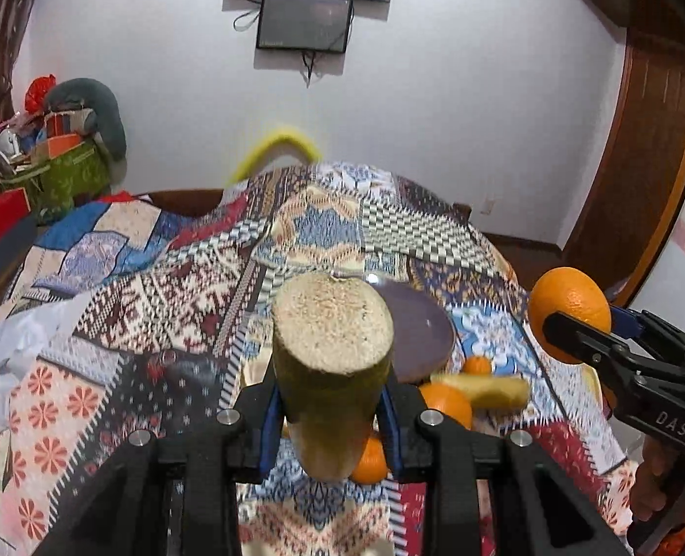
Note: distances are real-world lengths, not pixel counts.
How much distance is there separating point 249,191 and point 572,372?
0.734 metres

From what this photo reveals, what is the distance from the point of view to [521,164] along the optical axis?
1554 millimetres

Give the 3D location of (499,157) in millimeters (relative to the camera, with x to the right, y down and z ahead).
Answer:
(934, -717, 1518)

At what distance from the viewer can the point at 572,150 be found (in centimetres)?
147.9

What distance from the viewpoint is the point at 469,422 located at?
0.210 m

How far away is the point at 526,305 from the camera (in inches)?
17.23

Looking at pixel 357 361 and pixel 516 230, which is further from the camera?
pixel 516 230

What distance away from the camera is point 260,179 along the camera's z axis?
729mm

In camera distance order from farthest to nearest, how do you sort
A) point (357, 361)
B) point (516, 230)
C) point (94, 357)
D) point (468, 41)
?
point (516, 230), point (468, 41), point (94, 357), point (357, 361)

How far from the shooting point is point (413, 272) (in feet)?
1.558

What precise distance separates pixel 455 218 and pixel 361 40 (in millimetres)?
1045

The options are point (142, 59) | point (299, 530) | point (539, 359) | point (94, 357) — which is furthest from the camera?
point (142, 59)

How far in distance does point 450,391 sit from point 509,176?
6.010 feet

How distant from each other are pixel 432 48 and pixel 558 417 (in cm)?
154.8

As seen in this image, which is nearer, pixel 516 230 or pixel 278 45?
pixel 278 45

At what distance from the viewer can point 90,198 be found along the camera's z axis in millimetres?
787

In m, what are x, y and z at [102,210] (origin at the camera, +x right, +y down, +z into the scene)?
(-0.762, -0.222, 0.722)

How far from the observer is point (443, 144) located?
145.4 cm

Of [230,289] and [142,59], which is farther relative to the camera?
[142,59]

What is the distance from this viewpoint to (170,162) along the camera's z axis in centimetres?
129.5

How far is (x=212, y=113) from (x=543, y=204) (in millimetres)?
2138

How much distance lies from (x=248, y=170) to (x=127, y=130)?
2.375ft

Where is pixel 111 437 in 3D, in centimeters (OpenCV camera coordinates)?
(-21.0, 14.5, 18.5)
